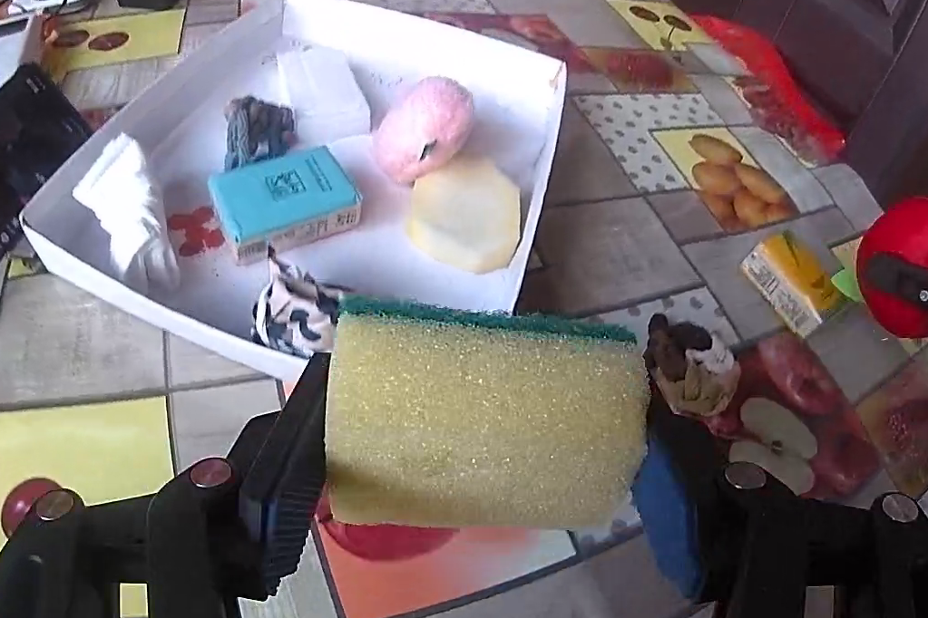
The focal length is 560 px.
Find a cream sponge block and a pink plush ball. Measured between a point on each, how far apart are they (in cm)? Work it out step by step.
Cream sponge block: at (454, 417), depth ≈ 8.6 cm
Pink plush ball: at (428, 126), depth ≈ 29.8 cm
Difference in the image plane ≈ 9.0 cm
Depth difference = 29.8 - 8.6 = 21.2 cm
Distance = √(difference in the image plane² + depth difference²) = √(9.0² + 21.2²) = 23.0 cm
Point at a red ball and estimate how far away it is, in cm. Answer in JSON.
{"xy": [927, 233], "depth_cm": 20.4}
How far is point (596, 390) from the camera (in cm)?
9.3
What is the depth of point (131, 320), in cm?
24.1
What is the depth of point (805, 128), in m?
0.53
